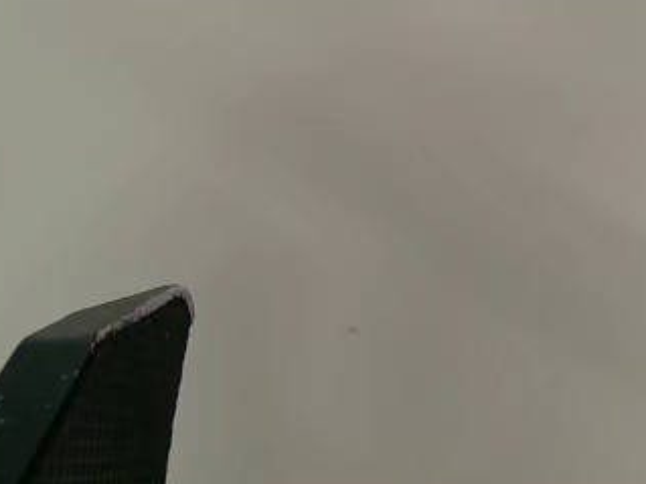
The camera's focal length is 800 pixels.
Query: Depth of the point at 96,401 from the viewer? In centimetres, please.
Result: Roughly 7.3 cm
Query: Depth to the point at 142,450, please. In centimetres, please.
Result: Roughly 8.4 cm
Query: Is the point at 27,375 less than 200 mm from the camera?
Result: Yes
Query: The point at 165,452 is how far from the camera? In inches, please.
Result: Roughly 3.6 in
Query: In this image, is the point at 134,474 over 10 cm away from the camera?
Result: No
